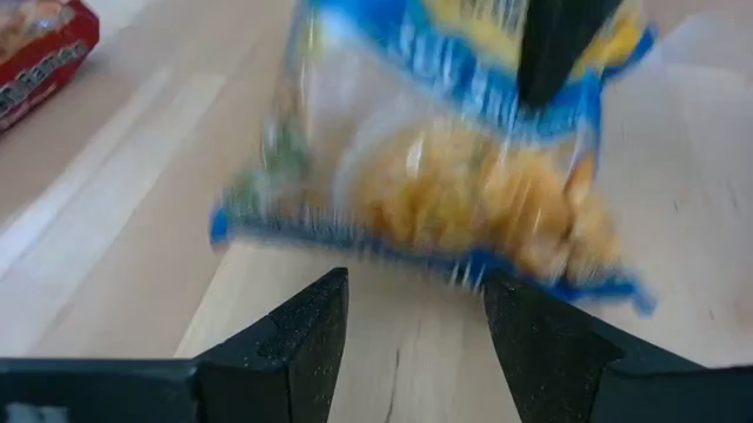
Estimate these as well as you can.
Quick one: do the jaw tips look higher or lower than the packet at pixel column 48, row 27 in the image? lower
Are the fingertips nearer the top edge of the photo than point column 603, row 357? yes
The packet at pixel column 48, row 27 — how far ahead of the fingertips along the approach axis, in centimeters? 11.5
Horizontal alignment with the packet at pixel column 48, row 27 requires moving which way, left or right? left
